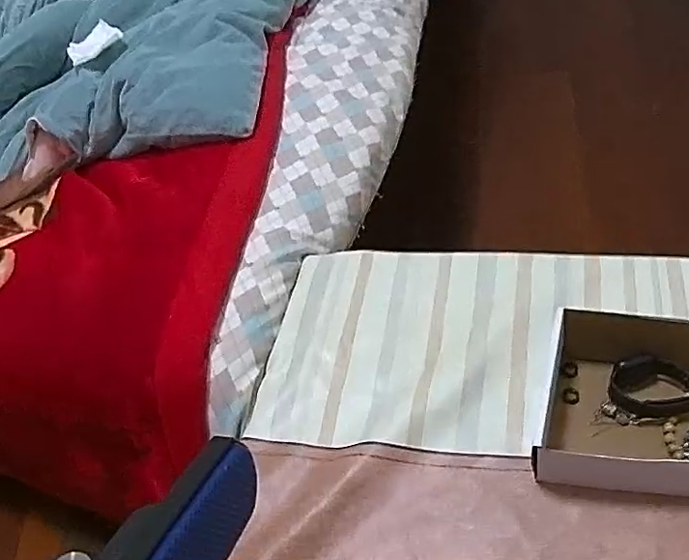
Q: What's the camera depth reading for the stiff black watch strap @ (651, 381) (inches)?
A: approx. 17.3 inches
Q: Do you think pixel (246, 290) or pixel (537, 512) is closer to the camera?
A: pixel (537, 512)
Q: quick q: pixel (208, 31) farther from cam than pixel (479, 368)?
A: yes
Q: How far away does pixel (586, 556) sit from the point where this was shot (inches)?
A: approx. 14.7 inches
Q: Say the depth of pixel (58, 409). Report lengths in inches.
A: approx. 22.7 inches
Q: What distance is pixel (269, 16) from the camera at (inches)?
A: approx. 32.9 inches
